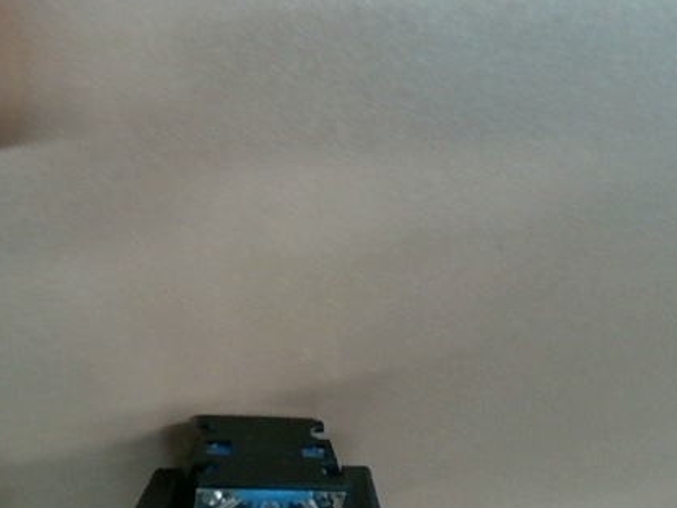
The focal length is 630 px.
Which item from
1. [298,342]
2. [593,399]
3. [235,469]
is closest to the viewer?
[235,469]

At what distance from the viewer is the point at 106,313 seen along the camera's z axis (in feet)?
0.459

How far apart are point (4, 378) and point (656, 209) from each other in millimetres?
167

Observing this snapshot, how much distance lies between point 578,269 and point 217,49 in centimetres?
10.7

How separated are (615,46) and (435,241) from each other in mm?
62

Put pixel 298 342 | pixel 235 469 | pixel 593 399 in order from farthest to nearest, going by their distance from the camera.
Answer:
1. pixel 593 399
2. pixel 298 342
3. pixel 235 469

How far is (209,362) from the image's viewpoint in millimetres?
150

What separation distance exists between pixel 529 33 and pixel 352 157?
0.049 meters

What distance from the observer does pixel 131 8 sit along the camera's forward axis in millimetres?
123

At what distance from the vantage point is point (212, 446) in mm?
143

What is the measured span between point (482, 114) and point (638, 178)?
4.8cm

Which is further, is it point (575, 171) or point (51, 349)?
point (575, 171)

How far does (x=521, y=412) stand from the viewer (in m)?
0.178

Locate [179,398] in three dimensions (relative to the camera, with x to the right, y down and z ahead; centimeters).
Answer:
(-3.9, 3.5, 15.1)

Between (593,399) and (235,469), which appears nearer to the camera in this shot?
(235,469)

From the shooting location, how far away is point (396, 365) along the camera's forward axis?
0.537 feet

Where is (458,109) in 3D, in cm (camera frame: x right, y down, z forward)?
(2.7, -3.3, 14.7)

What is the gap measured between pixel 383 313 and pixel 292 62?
64 millimetres

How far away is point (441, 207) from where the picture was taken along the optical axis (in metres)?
0.153

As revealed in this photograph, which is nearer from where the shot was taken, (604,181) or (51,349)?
(51,349)

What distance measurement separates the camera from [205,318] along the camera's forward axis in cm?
14.7

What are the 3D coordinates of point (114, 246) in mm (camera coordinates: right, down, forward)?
(-49, -2, 136)

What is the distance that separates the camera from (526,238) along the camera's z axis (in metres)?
0.162
